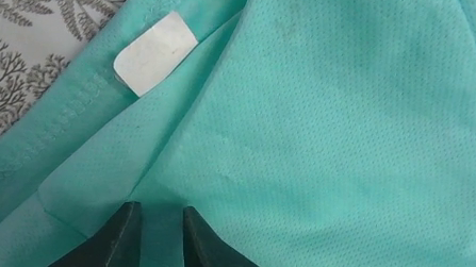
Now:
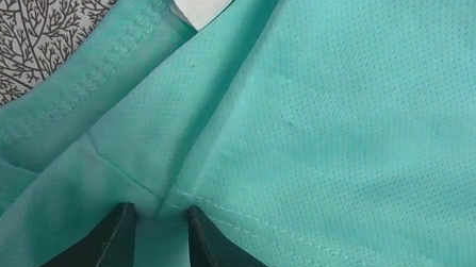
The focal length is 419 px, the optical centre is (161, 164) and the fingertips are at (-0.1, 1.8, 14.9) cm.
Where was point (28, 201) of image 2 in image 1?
out of view
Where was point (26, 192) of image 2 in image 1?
out of view
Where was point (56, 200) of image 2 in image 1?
[10, 253]
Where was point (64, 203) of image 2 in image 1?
[17, 256]
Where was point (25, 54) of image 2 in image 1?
out of view
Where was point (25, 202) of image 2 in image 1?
out of view
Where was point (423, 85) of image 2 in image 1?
[348, 148]
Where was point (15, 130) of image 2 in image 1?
out of view
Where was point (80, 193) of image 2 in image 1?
[32, 246]
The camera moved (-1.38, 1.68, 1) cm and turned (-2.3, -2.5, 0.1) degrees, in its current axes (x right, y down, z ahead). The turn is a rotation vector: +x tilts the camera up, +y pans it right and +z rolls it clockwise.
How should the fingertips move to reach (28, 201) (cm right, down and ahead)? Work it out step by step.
Same point in image 1: out of view, so can't triangulate
Depth ≈ 14.1 cm
Right of the camera = (x - centre x) × depth / focal length = (28 - 161) × 14.1 / 419 = -4.5 cm
Down from the camera = (y - centre y) × depth / focal length = (201 - 164) × 14.1 / 419 = 1.2 cm
Offset = (right, down, depth) - fingertips = (-4.5, 1.2, 14.1) - (-0.1, 1.8, 14.9) = (-4.4, -0.6, -0.8) cm
Between the fingers? maybe
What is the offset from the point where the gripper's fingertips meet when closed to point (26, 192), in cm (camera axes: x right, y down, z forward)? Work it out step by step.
Same point in image 1: out of view, so can't triangulate
Depth ≈ 14.1 cm
Right of the camera = (x - centre x) × depth / focal length = (26 - 161) × 14.1 / 419 = -4.5 cm
Down from the camera = (y - centre y) × depth / focal length = (192 - 164) × 14.1 / 419 = 0.9 cm
Offset = (right, down, depth) - fingertips = (-4.5, 0.9, 14.1) - (-0.1, 1.8, 14.9) = (-4.4, -0.9, -0.8) cm
Between the fingers? maybe
